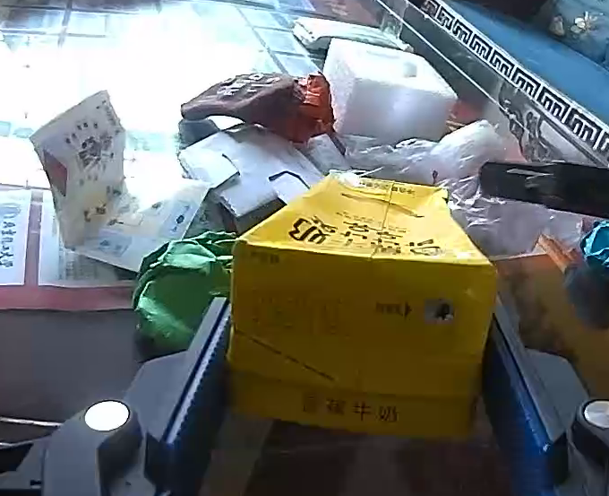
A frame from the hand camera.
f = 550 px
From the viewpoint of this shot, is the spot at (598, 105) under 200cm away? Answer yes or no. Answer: Yes
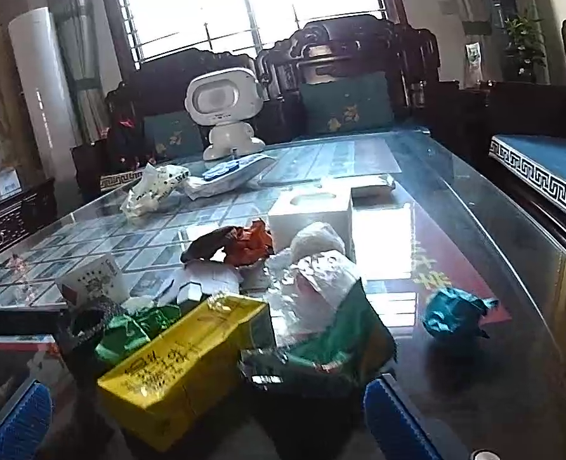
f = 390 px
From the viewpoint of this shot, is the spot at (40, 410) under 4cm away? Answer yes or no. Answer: No
